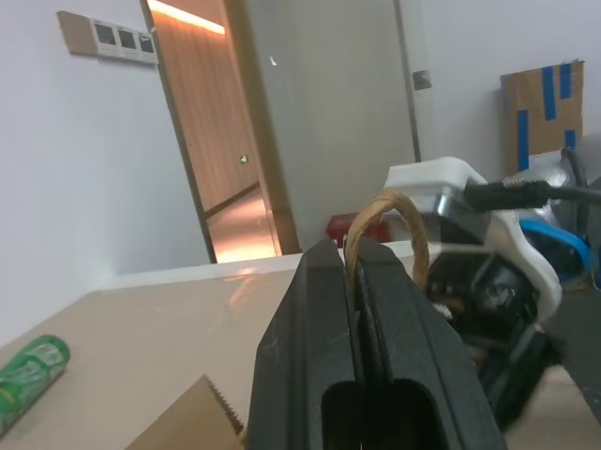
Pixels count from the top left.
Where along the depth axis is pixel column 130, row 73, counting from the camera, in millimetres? 1066mm.
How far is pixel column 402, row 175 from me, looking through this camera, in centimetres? 19.3cm.
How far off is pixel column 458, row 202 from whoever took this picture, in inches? 7.0in.
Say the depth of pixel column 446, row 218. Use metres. 0.174m.
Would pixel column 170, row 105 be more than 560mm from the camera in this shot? Yes.
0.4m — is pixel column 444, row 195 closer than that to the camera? Yes.
